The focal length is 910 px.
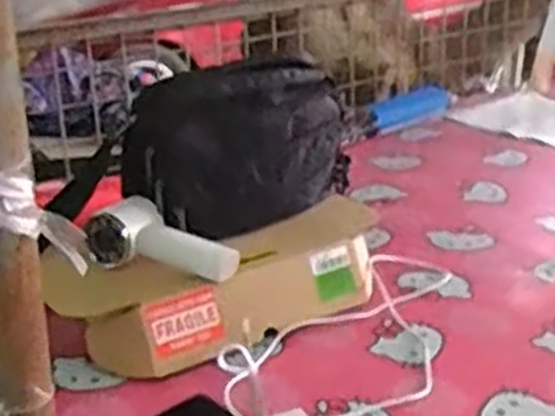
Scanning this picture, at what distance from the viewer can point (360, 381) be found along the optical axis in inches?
34.12

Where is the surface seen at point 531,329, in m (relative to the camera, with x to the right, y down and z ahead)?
(0.259, 0.124, 0.954)

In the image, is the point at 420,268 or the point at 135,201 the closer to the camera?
the point at 135,201

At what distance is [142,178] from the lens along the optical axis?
36.91 inches

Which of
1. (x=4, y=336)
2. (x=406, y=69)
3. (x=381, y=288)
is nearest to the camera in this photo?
(x=4, y=336)

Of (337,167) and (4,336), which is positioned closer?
(4,336)

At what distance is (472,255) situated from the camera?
1.13 metres

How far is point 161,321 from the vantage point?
2.815 feet

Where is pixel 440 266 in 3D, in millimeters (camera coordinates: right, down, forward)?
(192, 69, 1098)

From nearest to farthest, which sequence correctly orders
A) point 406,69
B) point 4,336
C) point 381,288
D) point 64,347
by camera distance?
1. point 4,336
2. point 64,347
3. point 381,288
4. point 406,69

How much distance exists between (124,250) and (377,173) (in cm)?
53.4

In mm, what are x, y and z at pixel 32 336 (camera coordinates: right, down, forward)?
(-195, 102, 718)

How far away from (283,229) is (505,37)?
1.02 metres

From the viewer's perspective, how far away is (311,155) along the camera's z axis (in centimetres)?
102.3

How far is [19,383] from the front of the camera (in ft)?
2.34

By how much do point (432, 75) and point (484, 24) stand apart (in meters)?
0.14

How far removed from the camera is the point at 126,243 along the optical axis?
92.7cm

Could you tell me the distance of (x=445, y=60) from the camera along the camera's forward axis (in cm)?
180.3

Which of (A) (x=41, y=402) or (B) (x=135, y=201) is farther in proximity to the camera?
(B) (x=135, y=201)

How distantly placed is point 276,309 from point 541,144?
74.7 centimetres

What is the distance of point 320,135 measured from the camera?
1023mm

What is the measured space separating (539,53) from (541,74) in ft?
0.14

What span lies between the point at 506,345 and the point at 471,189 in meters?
0.42
